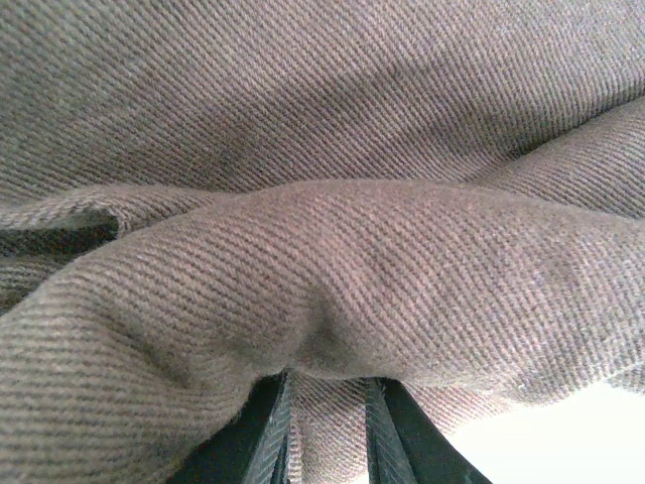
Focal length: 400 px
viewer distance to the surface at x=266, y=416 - 67 mm
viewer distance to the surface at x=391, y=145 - 109 mm
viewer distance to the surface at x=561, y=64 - 111 mm
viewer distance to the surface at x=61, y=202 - 83 mm
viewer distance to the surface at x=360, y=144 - 107 mm
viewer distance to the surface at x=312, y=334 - 77 mm
